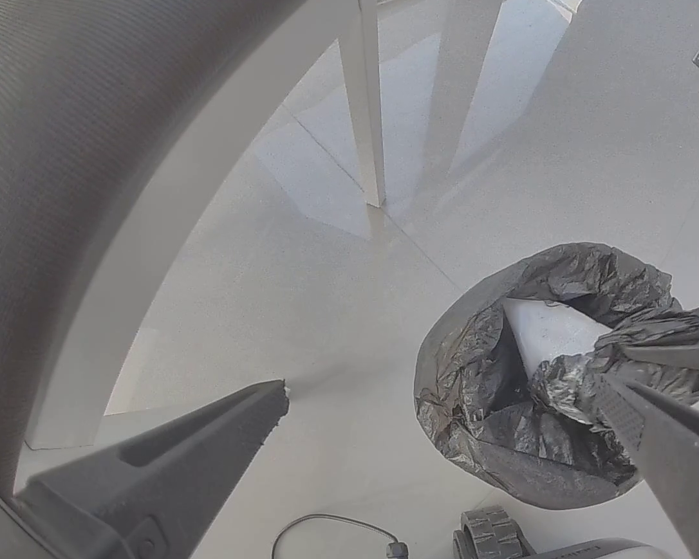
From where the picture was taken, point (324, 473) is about 18 inches away.
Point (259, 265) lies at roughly 21 inches from the camera.
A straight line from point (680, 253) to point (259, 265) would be 30 inches long.
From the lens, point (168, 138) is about 4 inches away.
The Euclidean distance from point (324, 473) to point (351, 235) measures 14 inches.
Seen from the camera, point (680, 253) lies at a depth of 17 inches.
